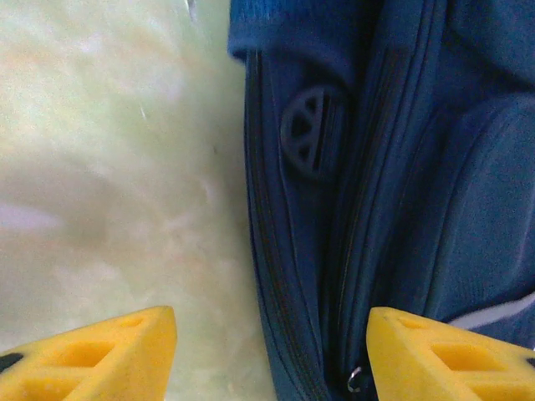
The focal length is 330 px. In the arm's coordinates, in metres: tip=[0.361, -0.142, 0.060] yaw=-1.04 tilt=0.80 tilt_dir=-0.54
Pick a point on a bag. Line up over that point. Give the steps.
Bag: pixel (390, 108)
Going straight down, the gripper lands at: (193, 261)
Offset right in the image ~ 0.051 m
Offset up in the image ~ 0.059 m
Image right, in the arm's axes = (cos(yaw), sin(yaw)) = (cos(-1.04), sin(-1.04)) = (0.506, -0.862)
Image up, in the arm's axes = (-sin(yaw), cos(yaw)) = (0.862, 0.506)
Move = offset right * image right + offset up * image up = 0.051 * (0.506, -0.862) + 0.059 * (0.862, 0.506) = (0.077, -0.014) m
Goal = tip + move = (0.361, -0.142) + (0.077, -0.014) = (0.438, -0.156) m
Length of the move = sqrt(0.077**2 + (-0.014)**2) = 0.078 m
Lined up already (within 0.02 m)? 0.078 >= 0.02, so no
